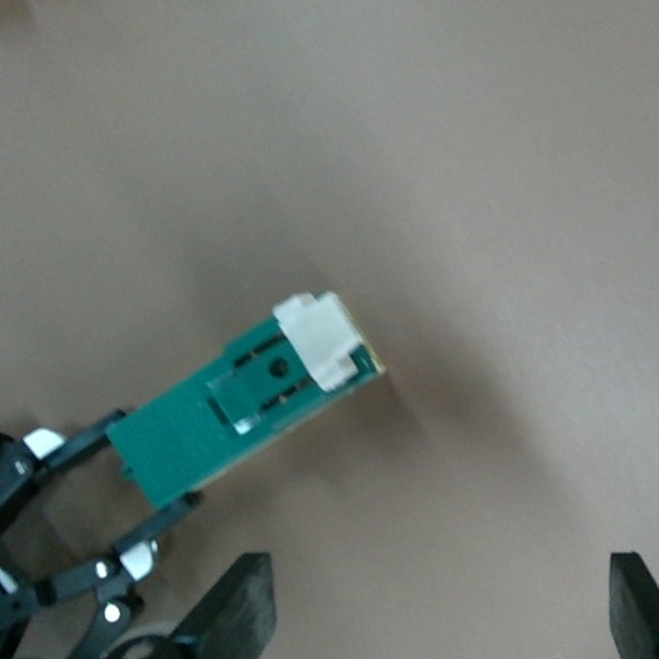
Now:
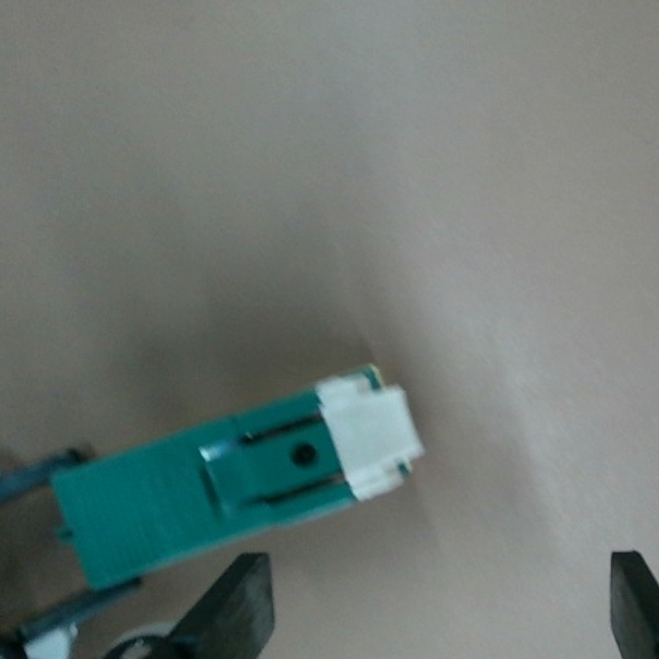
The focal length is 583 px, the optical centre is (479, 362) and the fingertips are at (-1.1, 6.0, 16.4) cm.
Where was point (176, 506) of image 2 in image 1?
[199, 432]
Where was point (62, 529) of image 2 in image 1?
[123, 468]
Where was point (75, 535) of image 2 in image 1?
[134, 470]
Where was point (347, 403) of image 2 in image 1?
[297, 316]
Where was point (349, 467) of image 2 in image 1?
[311, 367]
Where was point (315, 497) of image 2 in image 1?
[297, 399]
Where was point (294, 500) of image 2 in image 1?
[282, 404]
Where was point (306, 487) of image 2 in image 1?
[288, 392]
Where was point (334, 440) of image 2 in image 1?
[296, 349]
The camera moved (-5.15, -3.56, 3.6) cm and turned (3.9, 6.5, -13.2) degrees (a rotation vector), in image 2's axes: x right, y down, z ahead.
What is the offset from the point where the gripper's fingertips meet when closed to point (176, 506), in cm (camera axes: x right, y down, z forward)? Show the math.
Same point in image 1: (199, 432)
Lens distortion: small
With the camera's turn undone = (199, 432) rotated by (-3.9, -6.5, 13.2) degrees = (96, 399)
Parallax in y = 399 - 506 = -107 px
Pixels from centre = 399 - 362 = 37 px
Depth = (focal length * move down - pixels from centre * move ahead) / parallax = (583 * (-3.56) - 37 * 3.6) / (-107) = (-2075.48 - 133.2) / (-107) = -2208.68 / (-107) = 20.6 cm
Right of the camera ~ -10.8 cm
Down from the camera ~ 5.2 cm
Offset = (right, down, depth) - fingertips = (-10.8, 5.2, 20.6) - (-1.1, 6.0, 16.4) = (-9.7, -0.8, 4.2) cm
Between the fingers? no
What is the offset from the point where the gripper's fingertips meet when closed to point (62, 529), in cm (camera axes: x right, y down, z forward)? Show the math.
Same point in image 1: (123, 468)
Lens distortion: small
With the camera's turn undone = (123, 468) rotated by (-3.9, -6.5, 13.2) degrees = (-1, 419)
Parallax in y = 419 - 529 = -110 px
Pixels from centre = 419 - 362 = 57 px
Depth = (focal length * move down - pixels from centre * move ahead) / parallax = (583 * (-3.56) - 57 * 3.6) / (-110) = (-2075.48 - 205.2) / (-110) = -2280.68 / (-110) = 20.7 cm
Right of the camera ~ -15.0 cm
Down from the camera ~ 6.0 cm
Offset = (right, down, depth) - fingertips = (-15.0, 6.0, 20.7) - (-1.1, 6.0, 16.4) = (-13.9, 0.0, 4.3) cm
Between the fingers? no
